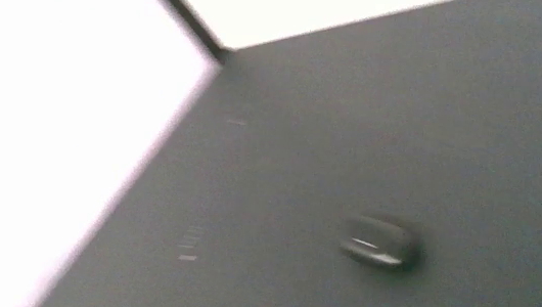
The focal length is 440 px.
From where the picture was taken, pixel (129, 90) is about 81.9 centimetres away.
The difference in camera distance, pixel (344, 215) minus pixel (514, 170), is 6.6 centimetres.
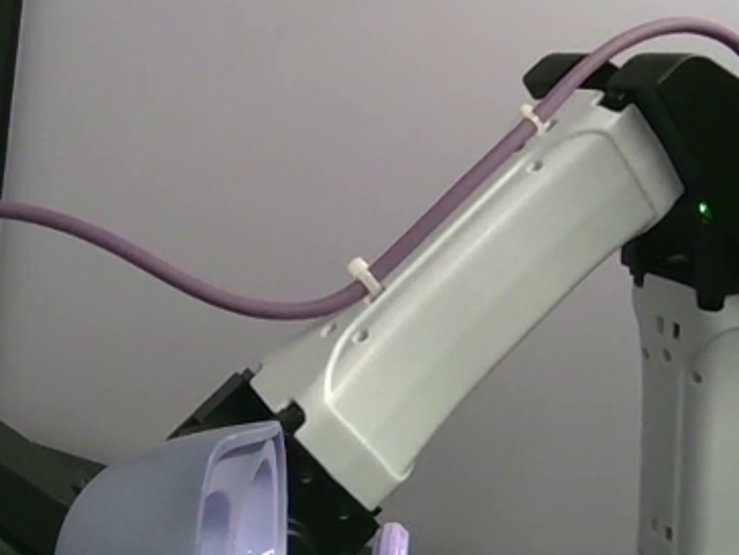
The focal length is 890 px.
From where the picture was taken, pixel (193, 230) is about 89.5 centimetres away.
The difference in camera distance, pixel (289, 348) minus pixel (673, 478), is -7.2 centimetres.
